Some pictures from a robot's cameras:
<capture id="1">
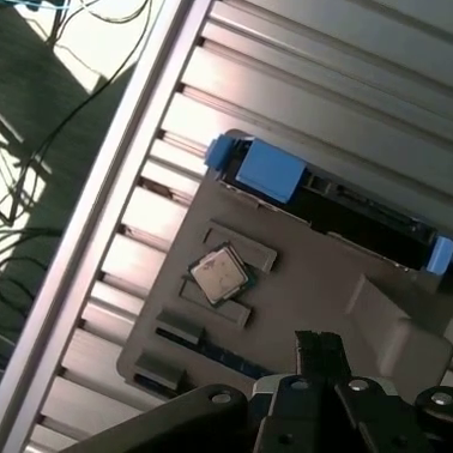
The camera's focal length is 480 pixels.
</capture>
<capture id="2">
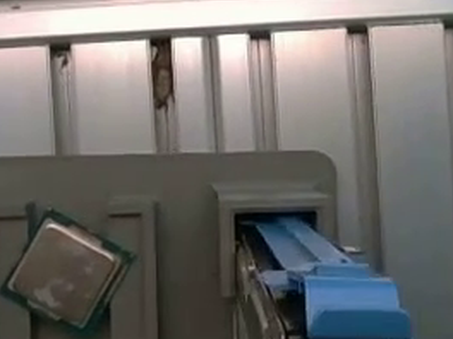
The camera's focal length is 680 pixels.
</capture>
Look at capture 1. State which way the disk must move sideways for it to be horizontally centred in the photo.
left
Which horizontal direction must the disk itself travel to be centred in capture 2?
left
